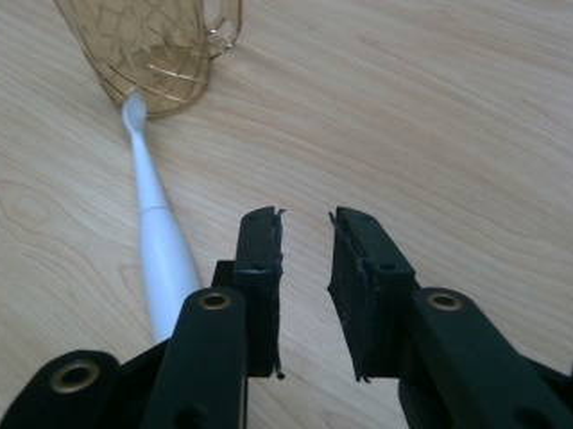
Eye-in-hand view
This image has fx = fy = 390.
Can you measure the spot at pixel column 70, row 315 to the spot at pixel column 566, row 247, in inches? 9.7 inches
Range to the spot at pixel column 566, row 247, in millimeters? 202 millimeters
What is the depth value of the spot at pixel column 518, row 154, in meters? 0.230 meters
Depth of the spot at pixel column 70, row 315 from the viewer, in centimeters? 17.9 centimeters
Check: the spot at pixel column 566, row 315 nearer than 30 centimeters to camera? yes
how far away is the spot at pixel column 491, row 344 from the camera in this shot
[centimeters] 6.2 centimeters
